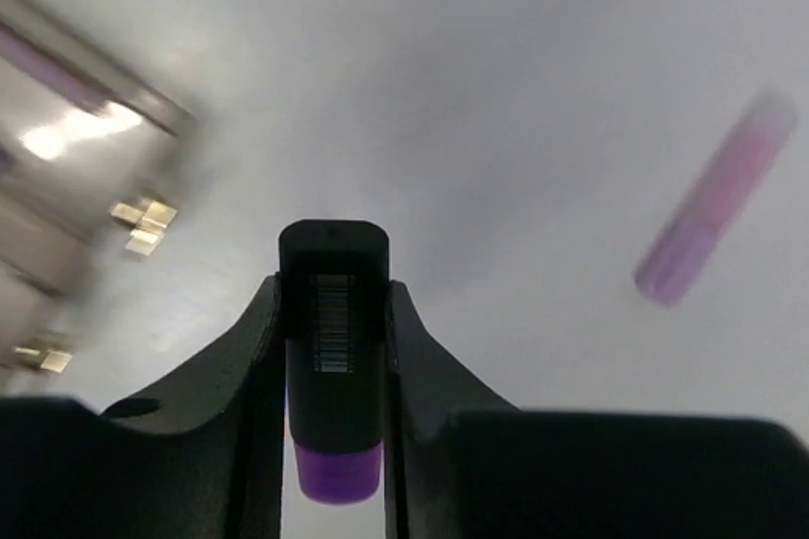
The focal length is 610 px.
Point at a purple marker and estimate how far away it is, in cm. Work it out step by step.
Location: (753, 142)
Edges: (651, 297), (784, 96)
Apparent span = sqrt((784 - 651)**2 + (297 - 96)**2) = 241 px
True span ~ 12.8 cm
Depth = focal length * true span / apparent span = 610 * 12.8 / 241 = 32.4 cm
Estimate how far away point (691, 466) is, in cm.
3.2
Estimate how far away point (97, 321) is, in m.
0.309
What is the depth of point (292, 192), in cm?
30.5
